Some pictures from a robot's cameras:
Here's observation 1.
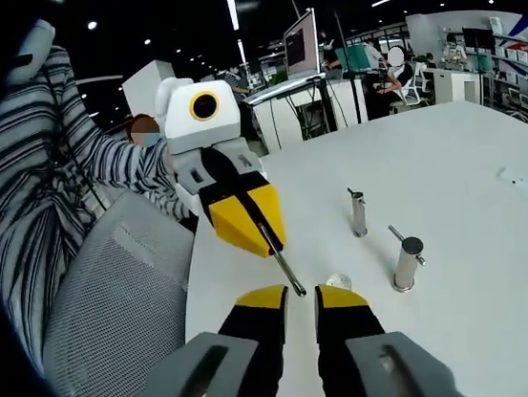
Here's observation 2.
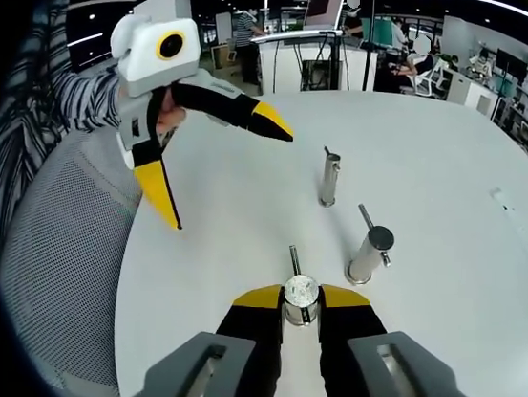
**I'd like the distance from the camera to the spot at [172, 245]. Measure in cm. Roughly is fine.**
21 cm

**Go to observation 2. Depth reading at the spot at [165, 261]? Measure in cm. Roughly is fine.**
20 cm

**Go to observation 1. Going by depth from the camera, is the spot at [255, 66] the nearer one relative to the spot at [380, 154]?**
no

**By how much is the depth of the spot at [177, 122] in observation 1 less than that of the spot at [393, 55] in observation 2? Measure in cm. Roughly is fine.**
151 cm

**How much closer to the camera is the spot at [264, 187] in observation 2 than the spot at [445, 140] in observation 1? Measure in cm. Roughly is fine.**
8 cm

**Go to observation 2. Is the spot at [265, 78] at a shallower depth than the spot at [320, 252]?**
no

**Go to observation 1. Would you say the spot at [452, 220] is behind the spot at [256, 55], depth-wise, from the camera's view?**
no

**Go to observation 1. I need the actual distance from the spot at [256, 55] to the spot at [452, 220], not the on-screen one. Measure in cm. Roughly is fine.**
494 cm

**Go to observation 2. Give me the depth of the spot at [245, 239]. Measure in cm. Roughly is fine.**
20 cm

